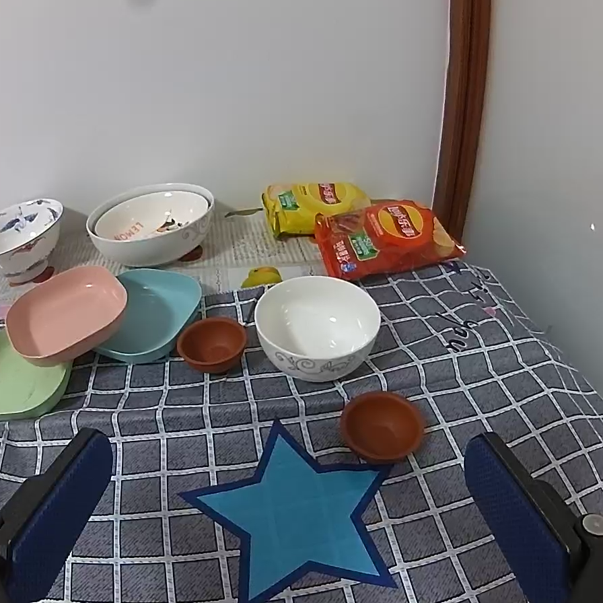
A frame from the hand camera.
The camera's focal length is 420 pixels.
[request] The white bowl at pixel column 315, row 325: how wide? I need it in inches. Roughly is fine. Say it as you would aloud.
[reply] five inches
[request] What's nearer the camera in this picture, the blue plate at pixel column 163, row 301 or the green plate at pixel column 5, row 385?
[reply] the green plate
